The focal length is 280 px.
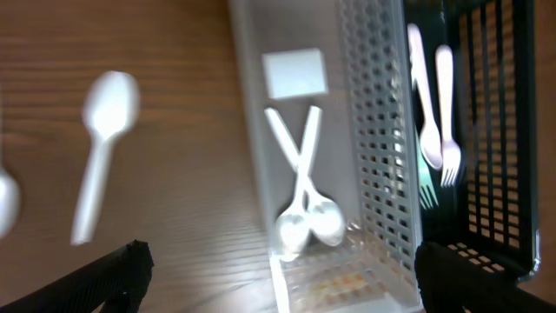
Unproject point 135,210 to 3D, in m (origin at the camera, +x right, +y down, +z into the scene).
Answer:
(-0.144, 0.054, 0.280)

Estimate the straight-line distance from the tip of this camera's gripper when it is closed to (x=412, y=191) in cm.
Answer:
17.5

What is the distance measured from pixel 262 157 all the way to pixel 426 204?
0.649ft

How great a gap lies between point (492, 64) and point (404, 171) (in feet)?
0.494

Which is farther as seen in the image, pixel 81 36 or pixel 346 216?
pixel 346 216

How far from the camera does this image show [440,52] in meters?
0.307

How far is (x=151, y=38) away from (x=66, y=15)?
7.4cm

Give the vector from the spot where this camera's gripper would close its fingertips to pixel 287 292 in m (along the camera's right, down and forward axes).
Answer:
(0.011, 0.119, 0.222)

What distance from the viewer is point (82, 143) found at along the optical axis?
0.872 ft

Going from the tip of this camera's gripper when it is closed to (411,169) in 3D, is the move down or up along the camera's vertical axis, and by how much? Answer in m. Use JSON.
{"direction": "up", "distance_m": 0.024}

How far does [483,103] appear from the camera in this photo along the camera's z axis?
28.7 centimetres

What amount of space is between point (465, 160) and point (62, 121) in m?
0.419

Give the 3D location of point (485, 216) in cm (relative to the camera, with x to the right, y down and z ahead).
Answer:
(22.5, 6.6, 30.5)

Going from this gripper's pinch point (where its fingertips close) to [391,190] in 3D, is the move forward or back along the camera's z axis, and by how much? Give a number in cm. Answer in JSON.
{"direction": "forward", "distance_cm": 16.2}

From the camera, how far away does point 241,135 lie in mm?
292

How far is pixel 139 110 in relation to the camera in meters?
0.272

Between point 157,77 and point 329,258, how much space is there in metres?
0.264

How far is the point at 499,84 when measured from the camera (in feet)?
0.881

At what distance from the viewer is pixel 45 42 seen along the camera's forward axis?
0.252 meters

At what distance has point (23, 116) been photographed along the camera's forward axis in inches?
10.03

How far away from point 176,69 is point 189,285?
0.222m

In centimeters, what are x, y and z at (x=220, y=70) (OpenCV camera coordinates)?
(-5.9, -8.6, 28.2)

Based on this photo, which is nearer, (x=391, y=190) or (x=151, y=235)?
(x=391, y=190)

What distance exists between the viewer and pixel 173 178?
284mm
